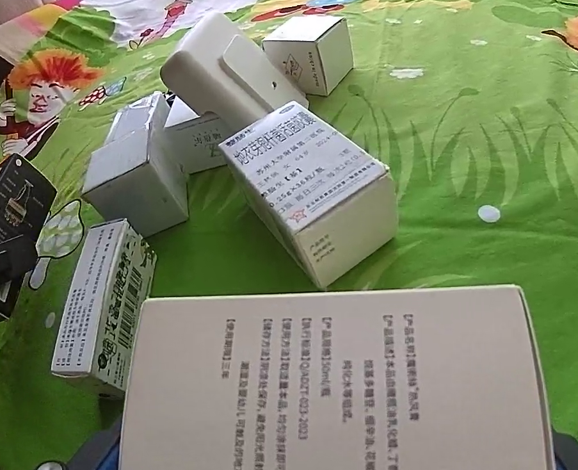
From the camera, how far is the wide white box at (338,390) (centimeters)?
7.6 cm

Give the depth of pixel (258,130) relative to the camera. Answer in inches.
6.4 in

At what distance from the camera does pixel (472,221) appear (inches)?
6.1 in

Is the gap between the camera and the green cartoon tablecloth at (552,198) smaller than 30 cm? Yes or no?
Yes

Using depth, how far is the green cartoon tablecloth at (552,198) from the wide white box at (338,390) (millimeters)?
142 mm

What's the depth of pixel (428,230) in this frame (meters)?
0.159 m

